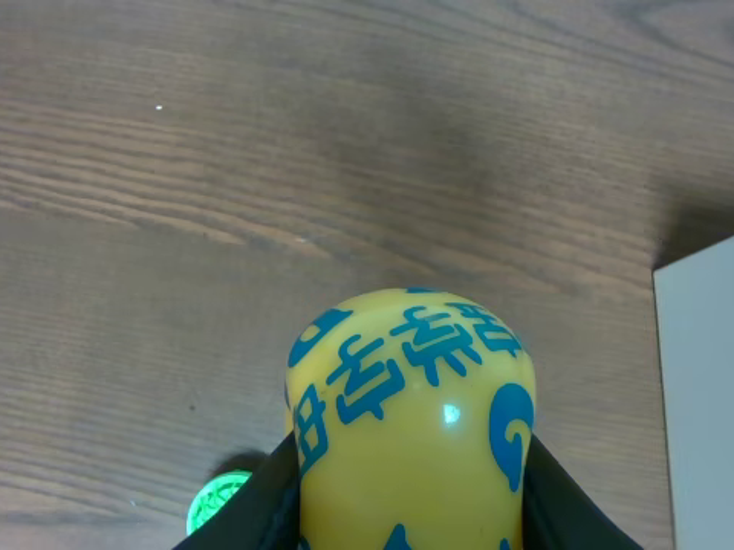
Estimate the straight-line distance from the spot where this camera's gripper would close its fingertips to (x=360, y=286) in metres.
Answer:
0.247

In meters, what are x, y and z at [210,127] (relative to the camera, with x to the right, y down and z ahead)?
(-0.113, -0.107, 0.369)

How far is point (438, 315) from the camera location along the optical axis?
0.080 meters

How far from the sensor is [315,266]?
13.54 inches

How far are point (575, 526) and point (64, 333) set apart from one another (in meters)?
0.354

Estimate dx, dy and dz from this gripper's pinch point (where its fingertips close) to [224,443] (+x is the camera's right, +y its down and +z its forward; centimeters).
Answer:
(-9.5, 7.2, 22.2)

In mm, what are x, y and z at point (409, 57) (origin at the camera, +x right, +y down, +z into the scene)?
(33, -168, 381)

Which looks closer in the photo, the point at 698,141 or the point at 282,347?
the point at 282,347

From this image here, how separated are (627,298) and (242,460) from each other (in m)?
0.280

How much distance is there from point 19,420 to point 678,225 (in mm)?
464

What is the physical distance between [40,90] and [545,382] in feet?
1.363

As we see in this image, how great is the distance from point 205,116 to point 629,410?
0.362m

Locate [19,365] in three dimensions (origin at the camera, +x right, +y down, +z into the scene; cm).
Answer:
(-22.1, 5.8, 33.0)

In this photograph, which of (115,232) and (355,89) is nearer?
(115,232)

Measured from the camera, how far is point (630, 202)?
352mm

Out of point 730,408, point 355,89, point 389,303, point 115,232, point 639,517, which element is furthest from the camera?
point 355,89

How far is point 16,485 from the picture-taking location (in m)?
0.313

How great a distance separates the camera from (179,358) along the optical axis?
1.084 feet

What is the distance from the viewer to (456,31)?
1.266 ft

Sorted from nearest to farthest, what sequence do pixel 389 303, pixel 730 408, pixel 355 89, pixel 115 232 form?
pixel 389 303 → pixel 730 408 → pixel 115 232 → pixel 355 89

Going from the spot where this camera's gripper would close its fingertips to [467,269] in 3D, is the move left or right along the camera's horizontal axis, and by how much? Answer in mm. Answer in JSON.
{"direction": "right", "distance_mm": 64}

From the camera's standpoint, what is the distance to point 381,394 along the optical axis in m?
0.070

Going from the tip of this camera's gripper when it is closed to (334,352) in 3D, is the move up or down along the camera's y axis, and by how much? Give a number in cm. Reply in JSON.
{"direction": "up", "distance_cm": 2.2}

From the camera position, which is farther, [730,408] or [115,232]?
[115,232]

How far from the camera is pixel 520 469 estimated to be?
71 mm

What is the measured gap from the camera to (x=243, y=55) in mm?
383

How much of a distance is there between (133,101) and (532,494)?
39.4 cm
